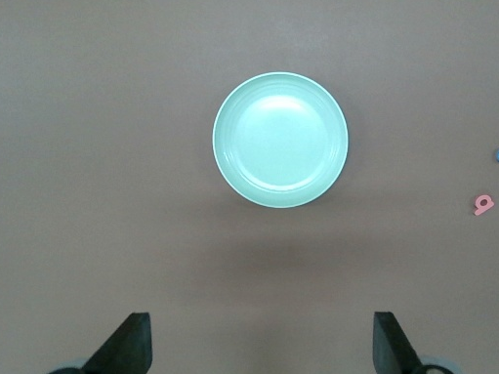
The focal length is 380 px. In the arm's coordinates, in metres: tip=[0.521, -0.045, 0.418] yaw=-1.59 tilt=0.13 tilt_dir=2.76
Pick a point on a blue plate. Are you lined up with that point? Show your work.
Blue plate: at (280, 127)
Going straight down, the gripper lands at: (292, 162)
Gap right in the image ≈ -0.016 m
Gap up in the image ≈ 0.053 m
Image right, in the arm's axes = (cos(yaw), sin(yaw)) = (cos(-1.59), sin(-1.59)) = (-0.019, -1.000)
Image up, in the arm's axes = (-sin(yaw), cos(yaw)) = (1.000, -0.019)
Move = gap right * image right + gap up * image up = -0.016 * (-0.019, -1.000) + 0.053 * (1.000, -0.019) = (0.053, 0.015) m
New position = tip + move = (0.521, -0.045) + (0.053, 0.015) = (0.574, -0.030) m
Length of the move = sqrt(0.053^2 + 0.015^2) = 0.055 m
Lined up (within 0.02 m)? 0.055 >= 0.02, so no
